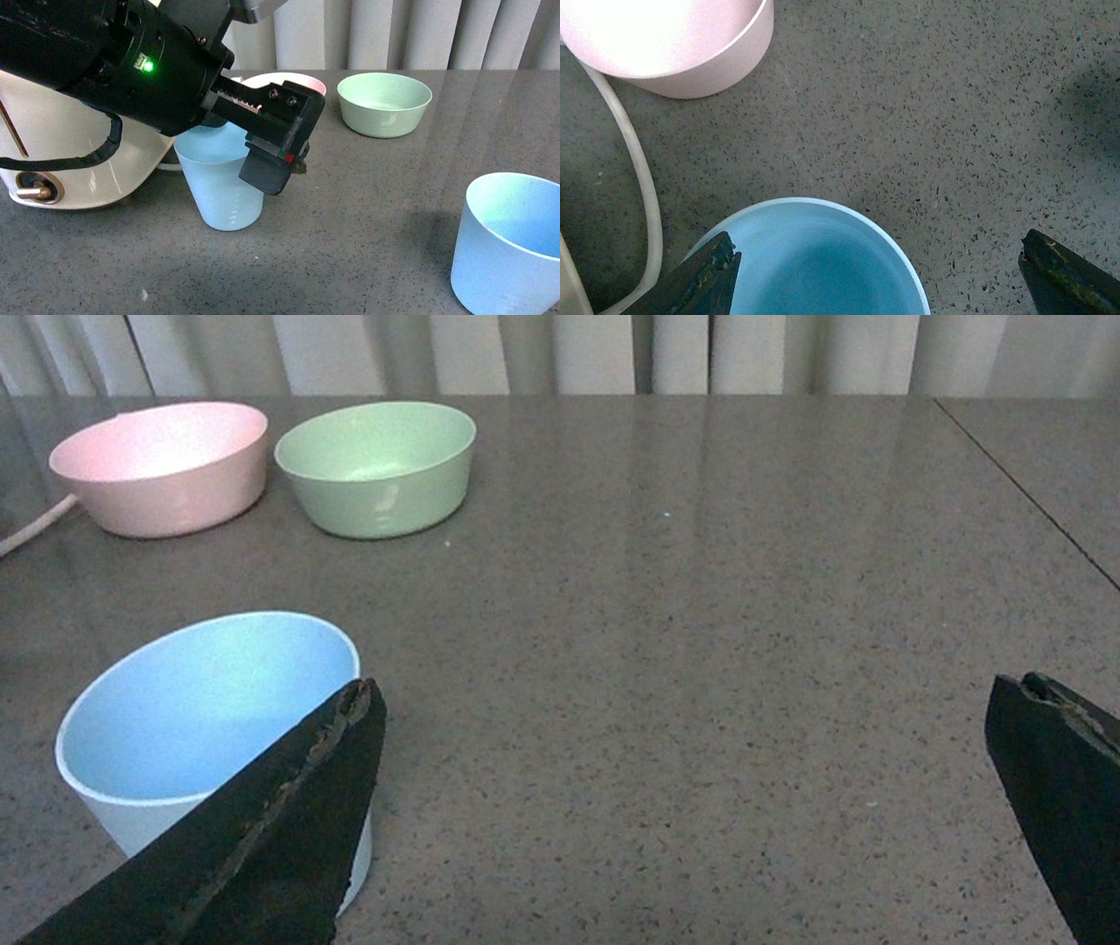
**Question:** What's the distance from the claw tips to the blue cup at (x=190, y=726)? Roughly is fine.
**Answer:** 20 centimeters

